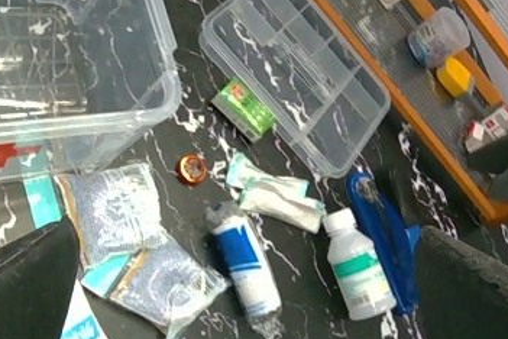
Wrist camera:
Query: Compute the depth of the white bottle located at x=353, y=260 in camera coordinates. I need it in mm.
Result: 517 mm
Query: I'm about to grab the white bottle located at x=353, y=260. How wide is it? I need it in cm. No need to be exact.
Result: 4 cm
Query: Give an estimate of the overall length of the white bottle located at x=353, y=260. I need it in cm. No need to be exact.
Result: 10 cm
